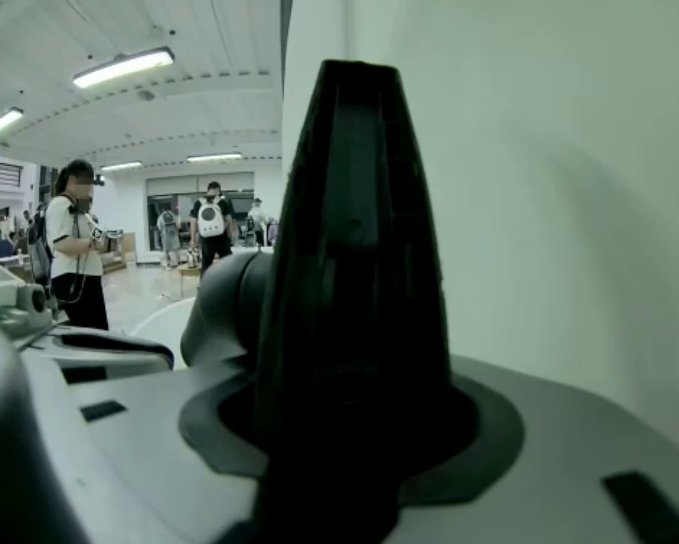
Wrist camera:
When you look at this picture and think about how far things are from the camera, which would you say is nearer, pixel x=183, y=62 or pixel x=500, y=293? Reply in plain English.
Of pixel x=183, y=62 and pixel x=500, y=293, the camera is closer to pixel x=500, y=293.
What's the depth of pixel x=277, y=165 in this frame? Roughly is fine. Reply in plain English.
The camera depth at pixel x=277, y=165 is 407 centimeters.
Please verify whether the lens is less than 100 centimeters from pixel x=270, y=100. (Y/N)
N.
Less than 700 centimeters between the lens and pixel x=179, y=199? (Y/N)
Y.
How far into the scene is pixel x=215, y=68, counting from the camera? Roughly is fine. Reply in plain English.
In this image, the depth of pixel x=215, y=68 is roughly 172 centimeters.
Straight-line distance, pixel x=270, y=100 to pixel x=500, y=293? Roughly is fine. Reply in plain English.
Pixel x=270, y=100 and pixel x=500, y=293 sit about 377 centimeters from each other.
If I drew a straight line from pixel x=277, y=165 to pixel x=215, y=68, how long would it be? Roughly is fine. Reply in plain English.
The distance of pixel x=277, y=165 from pixel x=215, y=68 is about 237 centimeters.
